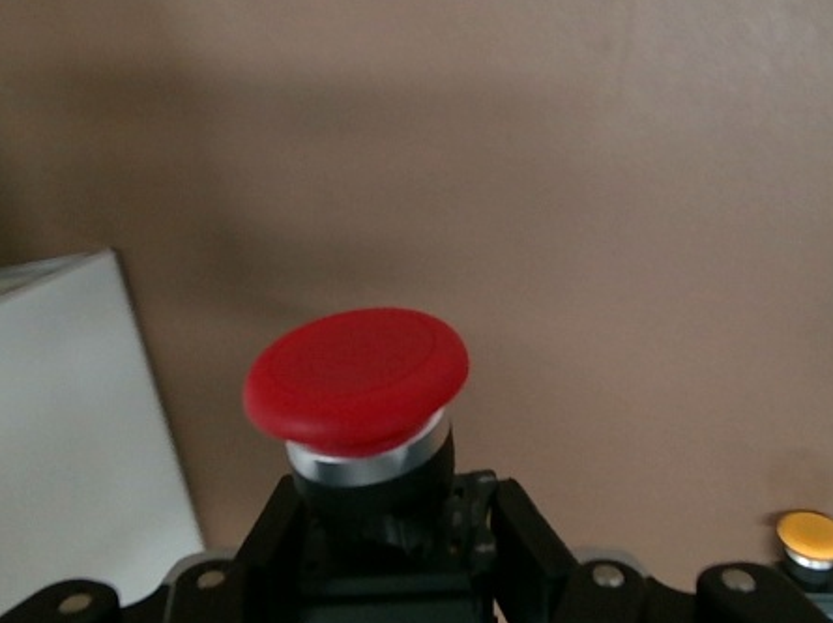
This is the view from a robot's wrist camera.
(1) Turning the picture a quarter turn counterclockwise, is the red-capped button near column 347, row 384 then above or below the yellow-capped button near column 813, row 537?
Solution: below
(2) If you listed the objects in the order a Hebrew reader scans a line, which comes last, the red-capped button near column 347, row 384 or the yellow-capped button near column 813, row 537?
Solution: the red-capped button
(3) Suppose the yellow-capped button near column 813, row 537 and the red-capped button near column 347, row 384 traded spots. Would the yellow-capped button near column 813, row 537 then be farther from the camera than the red-capped button near column 347, row 384?
Solution: no
